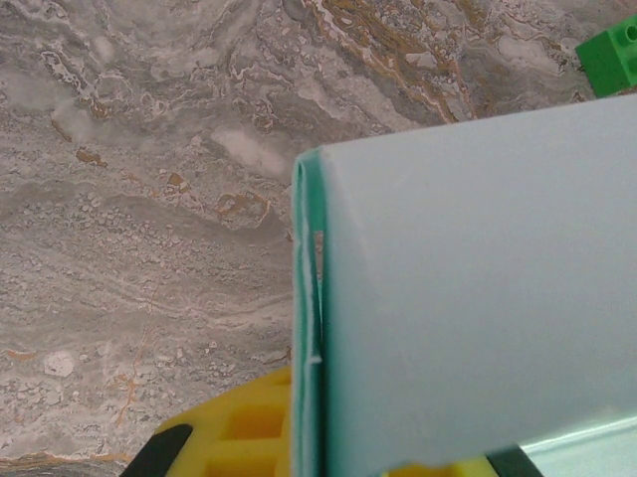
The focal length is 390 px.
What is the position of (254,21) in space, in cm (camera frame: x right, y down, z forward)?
(-3.1, -9.7, 17.3)

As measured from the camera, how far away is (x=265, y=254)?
0.172 meters

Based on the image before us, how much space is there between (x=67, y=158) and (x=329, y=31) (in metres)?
0.126

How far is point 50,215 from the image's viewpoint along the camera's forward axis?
152mm

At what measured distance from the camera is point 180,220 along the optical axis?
164 millimetres

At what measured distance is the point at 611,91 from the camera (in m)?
0.209

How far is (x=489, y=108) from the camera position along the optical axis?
0.657 ft

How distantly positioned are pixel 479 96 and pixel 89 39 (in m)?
0.180

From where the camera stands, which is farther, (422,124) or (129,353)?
(422,124)

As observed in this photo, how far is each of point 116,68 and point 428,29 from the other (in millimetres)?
145

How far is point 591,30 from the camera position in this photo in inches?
8.54

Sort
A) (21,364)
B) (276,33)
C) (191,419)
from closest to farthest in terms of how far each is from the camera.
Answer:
(191,419), (21,364), (276,33)

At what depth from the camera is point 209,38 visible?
168 mm

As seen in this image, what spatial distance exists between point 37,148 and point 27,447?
0.116 meters

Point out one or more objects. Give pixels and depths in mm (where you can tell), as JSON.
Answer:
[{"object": "box", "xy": [468, 288]}, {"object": "green brick", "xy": [609, 55], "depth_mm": 201}]

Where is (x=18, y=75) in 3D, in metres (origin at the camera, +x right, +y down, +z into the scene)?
(-0.119, -0.064, 0.151)

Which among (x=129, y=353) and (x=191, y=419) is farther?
(x=129, y=353)

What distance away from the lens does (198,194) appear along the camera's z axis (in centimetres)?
16.6
